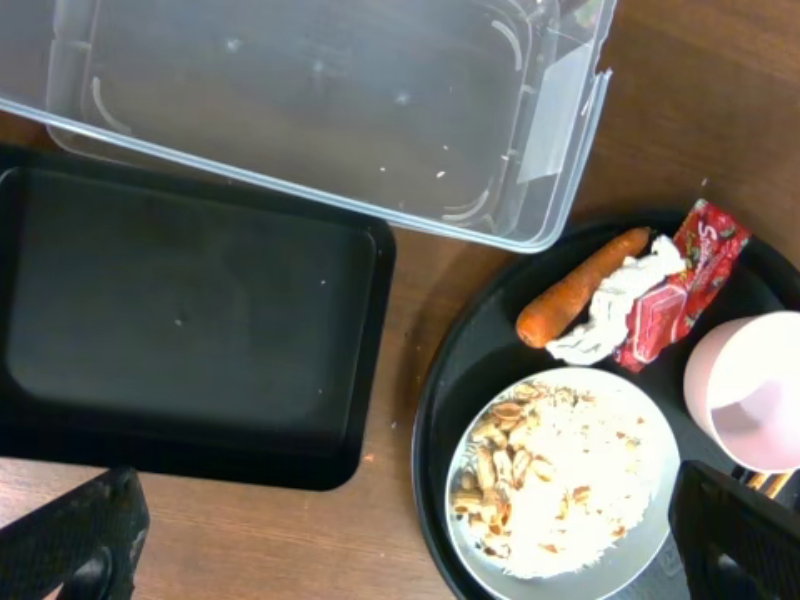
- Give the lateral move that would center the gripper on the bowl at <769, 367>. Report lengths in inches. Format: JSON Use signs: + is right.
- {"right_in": 11.2}
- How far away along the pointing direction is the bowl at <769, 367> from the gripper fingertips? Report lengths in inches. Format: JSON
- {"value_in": 11.5}
